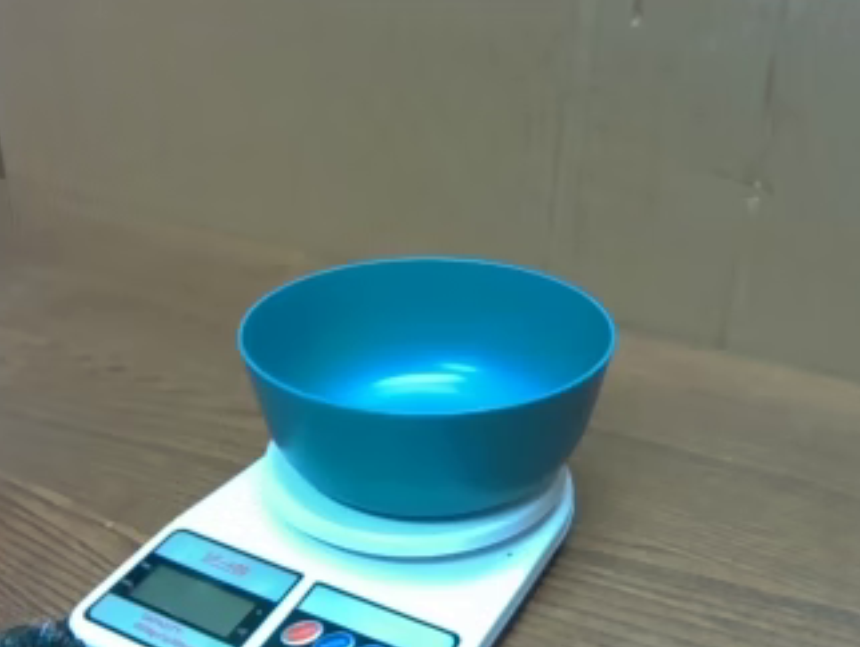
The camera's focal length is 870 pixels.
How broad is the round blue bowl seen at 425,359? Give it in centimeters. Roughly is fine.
Probably around 14 cm.
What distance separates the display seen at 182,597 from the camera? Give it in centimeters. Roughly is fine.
Roughly 34 cm.
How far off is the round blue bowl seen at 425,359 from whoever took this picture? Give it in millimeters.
It's 469 mm away.
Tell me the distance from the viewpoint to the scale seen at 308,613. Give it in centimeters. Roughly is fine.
Its depth is about 34 cm.
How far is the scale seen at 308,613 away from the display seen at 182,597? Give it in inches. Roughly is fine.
approx 2 in
